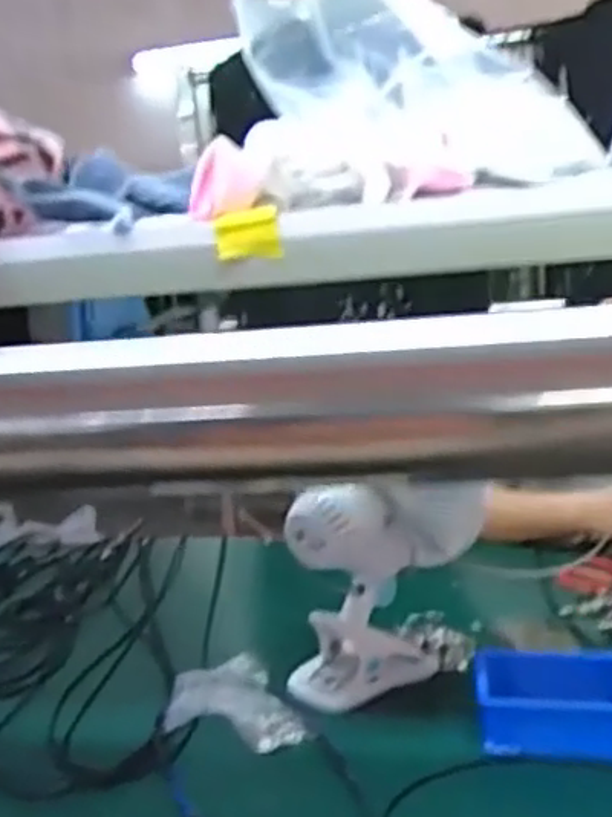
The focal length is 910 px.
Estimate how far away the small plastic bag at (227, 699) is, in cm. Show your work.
Edge pixels: (161, 729), (308, 730)
True span: about 14.6 cm
Span in the image = sqrt((308 - 161)^2 + (730 - 729)^2) = 147 px
Distance from the camera = focal length * true span / span in the image = 910 * 14.6 / 147 = 90.4 cm
